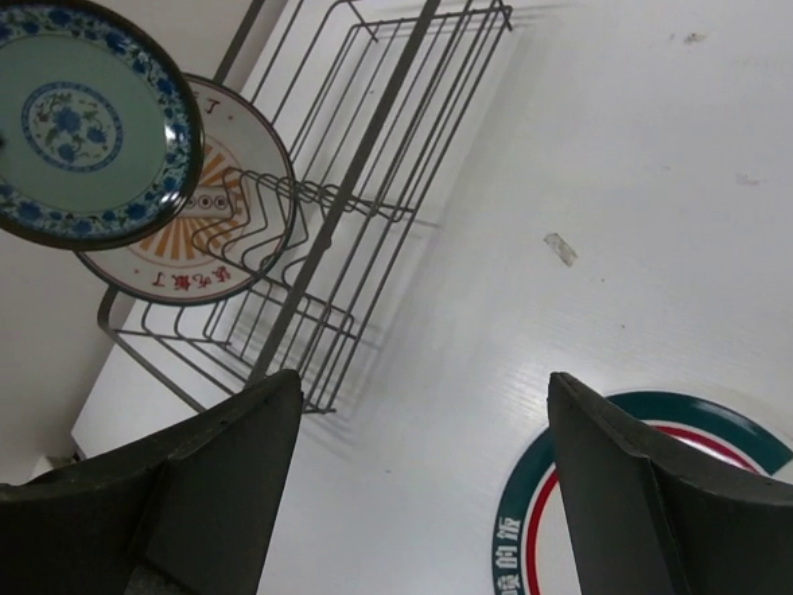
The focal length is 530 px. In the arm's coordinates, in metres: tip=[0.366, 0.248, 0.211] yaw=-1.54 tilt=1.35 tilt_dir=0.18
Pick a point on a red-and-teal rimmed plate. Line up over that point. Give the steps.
Red-and-teal rimmed plate: pixel (533, 568)
Going straight down, the gripper lands at: (622, 471)
Offset right in the picture ≈ -0.055 m
Offset up in the picture ≈ -0.049 m
Picture right, in the arm's axes = (cos(yaw), sin(yaw)) = (cos(-1.54), sin(-1.54)) = (0.031, -1.000)
Picture up, in the arm's axes = (-sin(yaw), cos(yaw)) = (1.000, 0.031)
Move = offset right × picture right + offset up × picture up = -0.055 × (0.031, -1.000) + (-0.049) × (1.000, 0.031) = (-0.051, 0.053) m
New position = tip + move = (0.366, 0.248) + (-0.051, 0.053) = (0.315, 0.301) m
Length of the move = √((-0.051)² + 0.053²) = 0.074 m
Lined up already (within 0.02 m)? 0.074 ≥ 0.02, so no
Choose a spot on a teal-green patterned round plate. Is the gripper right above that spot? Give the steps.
Teal-green patterned round plate: pixel (100, 116)
Going straight down, the gripper lands at: (622, 471)
Offset right in the picture ≈ -0.238 m
Offset up in the picture ≈ 0.209 m
Picture right, in the arm's axes = (cos(yaw), sin(yaw)) = (cos(-1.54), sin(-1.54)) = (0.031, -1.000)
Picture up, in the arm's axes = (-sin(yaw), cos(yaw)) = (1.000, 0.031)
Move = offset right × picture right + offset up × picture up = -0.238 × (0.031, -1.000) + 0.209 × (1.000, 0.031) = (0.202, 0.244) m
New position = tip + move = (0.366, 0.248) + (0.202, 0.244) = (0.568, 0.492) m
Length of the move = √(0.202² + 0.244²) = 0.317 m
Lined up (within 0.02 m)? 0.317 ≥ 0.02, so no
